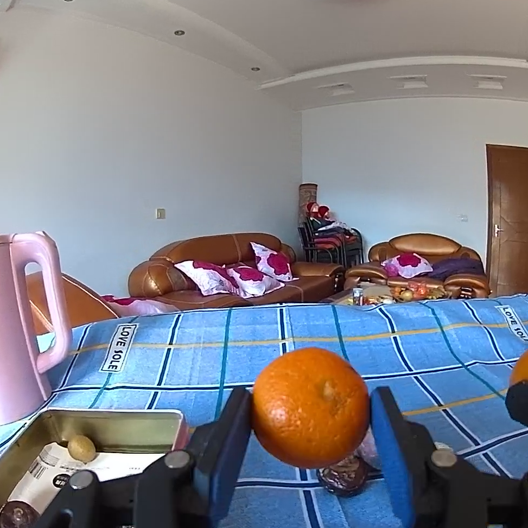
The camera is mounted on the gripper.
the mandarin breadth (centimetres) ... 4
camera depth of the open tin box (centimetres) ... 19
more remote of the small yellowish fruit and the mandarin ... small yellowish fruit
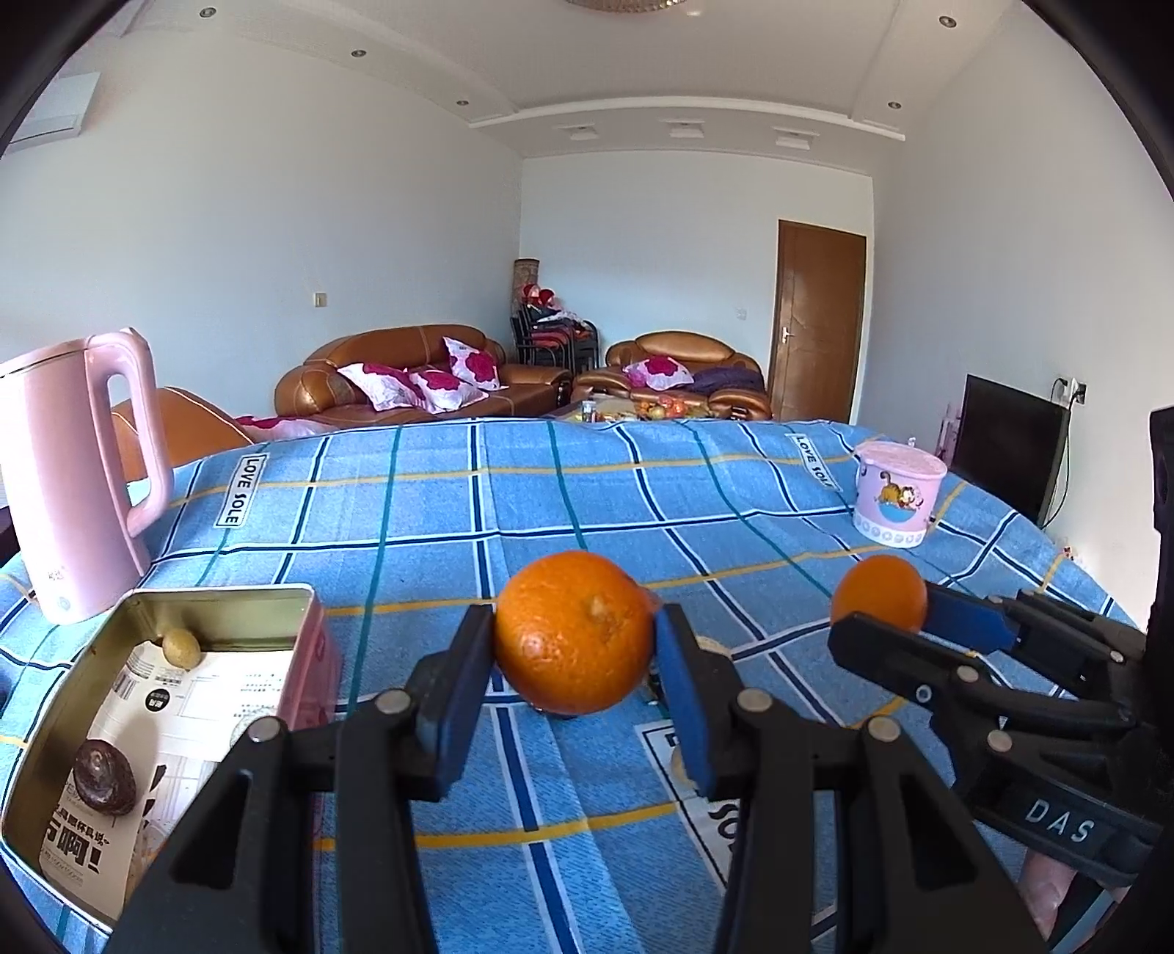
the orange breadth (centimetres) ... 4
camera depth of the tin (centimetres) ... 19
